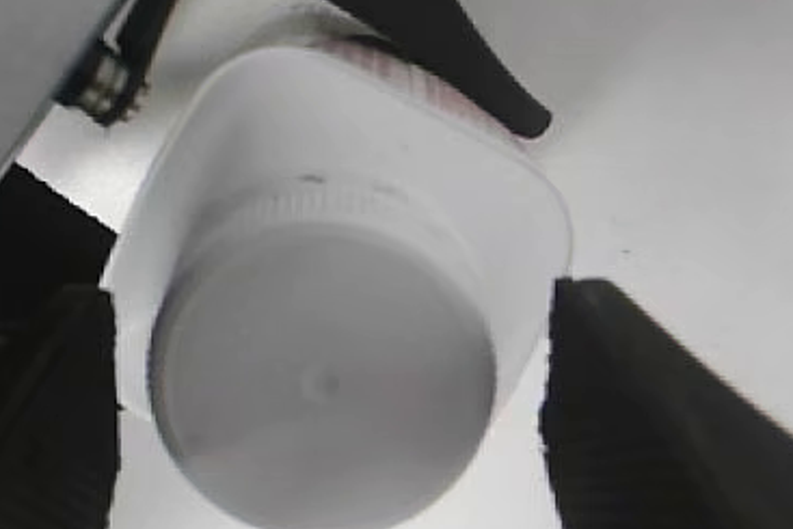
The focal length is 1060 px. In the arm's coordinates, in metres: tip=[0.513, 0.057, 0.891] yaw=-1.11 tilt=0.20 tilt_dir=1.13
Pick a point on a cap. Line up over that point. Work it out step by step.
Cap: pixel (316, 387)
Where the gripper would land: (333, 362)
Gap right in the picture ≈ -0.002 m
Gap up in the picture ≈ -0.004 m
Picture right, in the arm's axes = (cos(yaw), sin(yaw)) = (cos(-1.11), sin(-1.11)) = (0.445, -0.896)
Picture up, in the arm's axes = (-sin(yaw), cos(yaw)) = (0.896, 0.445)
Move = gap right × picture right + gap up × picture up = -0.002 × (0.445, -0.896) + (-0.004) × (0.896, 0.445) = (-0.004, 0.000) m
Goal = tip + move = (0.513, 0.057) + (-0.004, 0.000) = (0.509, 0.057) m
Distance to move = √((-0.004)² + 0.000²) = 0.004 m
Lined up to begin with (within 0.02 m)? 0.004 < 0.02, so yes
